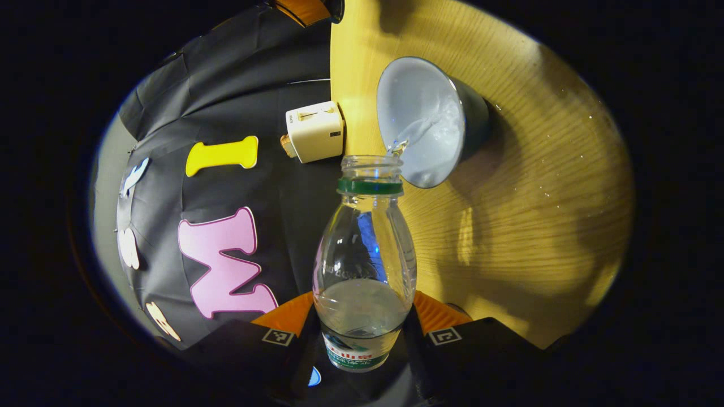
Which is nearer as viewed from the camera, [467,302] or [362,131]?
[467,302]

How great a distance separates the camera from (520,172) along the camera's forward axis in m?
0.078

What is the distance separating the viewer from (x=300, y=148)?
0.490m

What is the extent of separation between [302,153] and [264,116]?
380 mm

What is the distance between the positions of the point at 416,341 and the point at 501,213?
0.107 m

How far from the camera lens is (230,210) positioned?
0.440 m

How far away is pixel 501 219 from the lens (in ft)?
0.339

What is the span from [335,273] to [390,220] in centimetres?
4.1

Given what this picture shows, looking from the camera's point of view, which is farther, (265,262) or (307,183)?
(307,183)

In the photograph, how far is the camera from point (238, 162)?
512 millimetres

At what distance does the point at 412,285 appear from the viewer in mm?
92

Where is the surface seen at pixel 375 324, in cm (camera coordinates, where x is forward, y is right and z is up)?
(8.1, 0.5, -7.3)

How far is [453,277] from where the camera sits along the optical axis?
0.594 ft

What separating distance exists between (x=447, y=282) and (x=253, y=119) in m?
0.902

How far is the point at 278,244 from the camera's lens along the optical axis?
45.0 centimetres

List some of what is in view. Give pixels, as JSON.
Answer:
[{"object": "clear plastic water bottle", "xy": [365, 254]}, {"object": "pale teacup", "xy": [424, 121]}]

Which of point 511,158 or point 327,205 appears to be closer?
point 511,158

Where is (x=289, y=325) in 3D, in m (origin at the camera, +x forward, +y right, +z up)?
(0.071, -0.040, -0.071)
